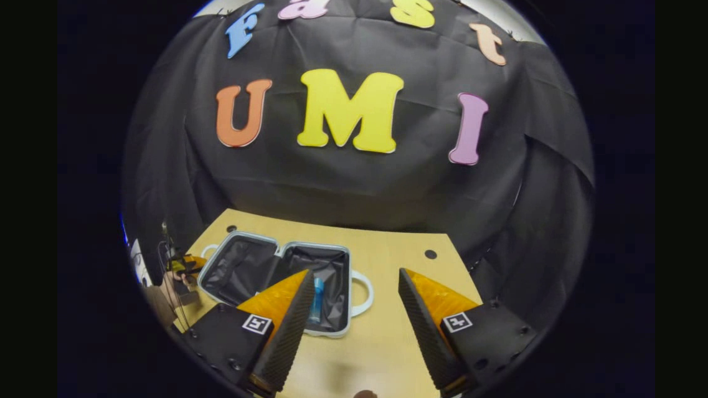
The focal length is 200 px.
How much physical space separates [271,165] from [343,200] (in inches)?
13.64

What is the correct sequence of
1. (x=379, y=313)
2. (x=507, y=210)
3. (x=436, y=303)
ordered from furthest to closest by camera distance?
(x=507, y=210)
(x=379, y=313)
(x=436, y=303)

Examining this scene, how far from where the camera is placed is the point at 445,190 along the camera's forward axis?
0.737 m

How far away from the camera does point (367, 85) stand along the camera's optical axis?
568mm

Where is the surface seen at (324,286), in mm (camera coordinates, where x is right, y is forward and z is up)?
(-89, 518, -292)

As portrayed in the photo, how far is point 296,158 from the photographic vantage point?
2.385ft

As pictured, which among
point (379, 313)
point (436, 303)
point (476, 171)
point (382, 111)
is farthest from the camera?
point (476, 171)

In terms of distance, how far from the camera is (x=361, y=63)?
21.04 inches

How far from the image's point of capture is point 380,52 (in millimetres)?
508

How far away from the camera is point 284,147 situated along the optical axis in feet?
2.352

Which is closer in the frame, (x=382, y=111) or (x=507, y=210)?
(x=382, y=111)

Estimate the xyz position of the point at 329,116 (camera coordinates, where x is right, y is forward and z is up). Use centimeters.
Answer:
(-9.0, 63.2, 33.2)

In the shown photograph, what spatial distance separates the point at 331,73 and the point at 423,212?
0.722 metres

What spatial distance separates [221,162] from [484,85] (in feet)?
4.045

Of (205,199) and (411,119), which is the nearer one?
(411,119)

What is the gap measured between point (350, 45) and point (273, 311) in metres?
0.816

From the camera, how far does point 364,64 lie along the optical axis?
535 millimetres

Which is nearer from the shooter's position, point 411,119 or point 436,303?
point 436,303

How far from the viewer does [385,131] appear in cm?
63.9

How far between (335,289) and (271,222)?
0.481m

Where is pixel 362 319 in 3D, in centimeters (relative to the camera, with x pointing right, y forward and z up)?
(1.9, 42.9, -36.8)

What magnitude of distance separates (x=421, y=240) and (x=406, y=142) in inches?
18.59

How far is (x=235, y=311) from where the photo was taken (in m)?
0.069
